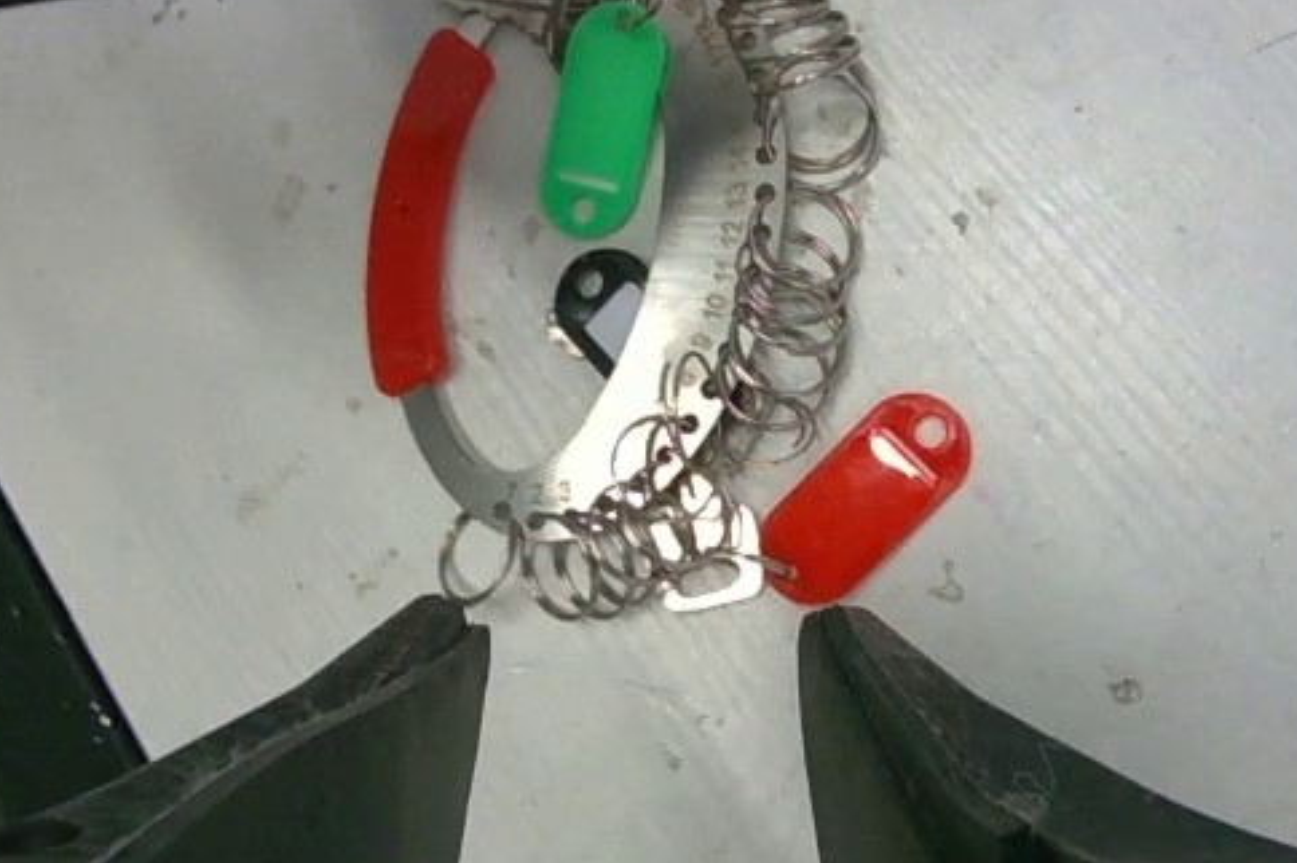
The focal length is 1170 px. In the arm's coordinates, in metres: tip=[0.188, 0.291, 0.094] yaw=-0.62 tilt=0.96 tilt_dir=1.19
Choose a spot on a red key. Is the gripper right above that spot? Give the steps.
Red key: pixel (891, 470)
Going straight down, the gripper lands at: (782, 592)
Offset right in the image ≈ 0.022 m
Offset up in the image ≈ 0.024 m
Image right, in the arm's axes = (cos(yaw), sin(yaw)) = (cos(-0.62), sin(-0.62)) = (0.814, -0.581)
Image up, in the arm's axes = (-sin(yaw), cos(yaw)) = (0.581, 0.814)
Move = offset right × image right + offset up × image up = 0.022 × (0.814, -0.581) + 0.024 × (0.581, 0.814) = (0.032, 0.007) m
Target = tip + move = (0.188, 0.291) + (0.032, 0.007) = (0.220, 0.298) m
Length of the move = √(0.032² + 0.007²) = 0.033 m
Lined up (within 0.02 m)? 0.033 ≥ 0.02, so no
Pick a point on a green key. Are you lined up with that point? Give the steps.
Green key: pixel (615, 52)
Going straight down, the gripper lands at: (782, 592)
Offset right in the image ≈ -0.033 m
Offset up in the image ≈ 0.112 m
Image right, in the arm's axes = (cos(yaw), sin(yaw)) = (cos(-0.62), sin(-0.62)) = (0.814, -0.581)
Image up, in the arm's axes = (-sin(yaw), cos(yaw)) = (0.581, 0.814)
Move = offset right × image right + offset up × image up = -0.033 × (0.814, -0.581) + 0.112 × (0.581, 0.814) = (0.038, 0.110) m
Target = tip + move = (0.188, 0.291) + (0.038, 0.110) = (0.226, 0.401) m
Length of the move = √(0.038² + 0.110²) = 0.116 m
Lined up (within 0.02 m)? 0.116 ≥ 0.02, so no
